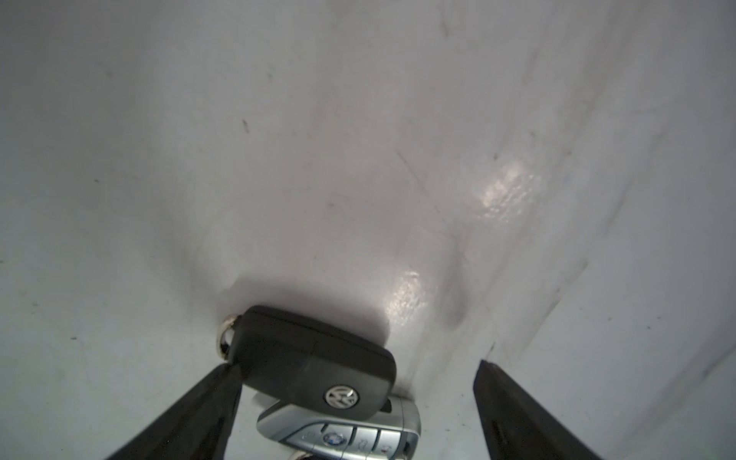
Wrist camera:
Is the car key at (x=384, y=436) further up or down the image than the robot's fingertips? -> The car key at (x=384, y=436) is further down in the image.
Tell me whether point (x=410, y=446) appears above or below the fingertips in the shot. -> In the shot, point (x=410, y=446) is below the fingertips.
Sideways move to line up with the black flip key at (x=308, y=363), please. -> It comes to 0.8 inches left.
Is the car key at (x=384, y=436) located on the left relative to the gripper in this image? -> no
